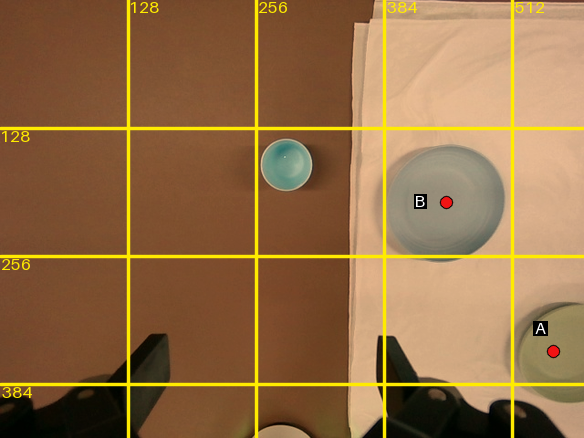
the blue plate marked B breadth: 21.2 cm
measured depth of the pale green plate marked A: 65.2 cm
